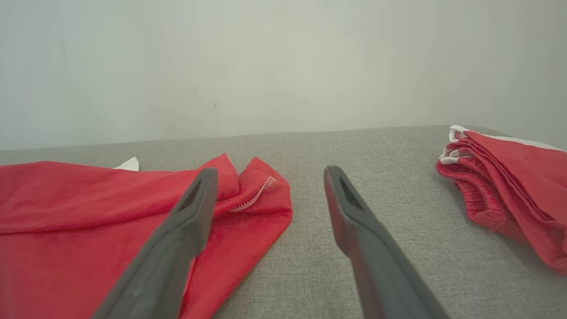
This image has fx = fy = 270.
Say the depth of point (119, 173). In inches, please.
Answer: Roughly 9.3 in.
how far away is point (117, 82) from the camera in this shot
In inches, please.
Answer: Roughly 20.5 in.
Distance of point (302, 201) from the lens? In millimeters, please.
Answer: Roughly 242 mm.
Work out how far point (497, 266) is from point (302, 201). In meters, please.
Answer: Roughly 0.151 m.
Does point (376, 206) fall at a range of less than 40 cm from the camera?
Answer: Yes.
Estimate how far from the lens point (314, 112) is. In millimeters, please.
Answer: Roughly 552 mm.
